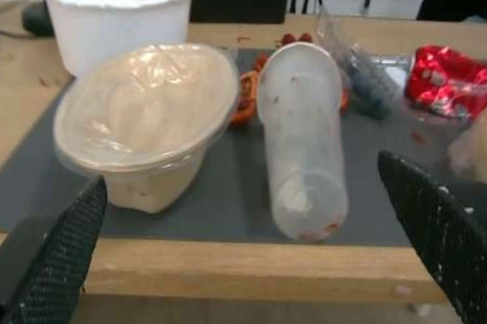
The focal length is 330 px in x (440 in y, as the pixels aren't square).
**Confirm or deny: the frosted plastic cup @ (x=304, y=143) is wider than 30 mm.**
Yes

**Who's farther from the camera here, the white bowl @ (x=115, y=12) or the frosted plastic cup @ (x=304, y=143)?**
The white bowl

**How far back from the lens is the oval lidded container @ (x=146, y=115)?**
Around 323 mm

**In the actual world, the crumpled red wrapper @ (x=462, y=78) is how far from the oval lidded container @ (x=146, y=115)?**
Around 414 mm

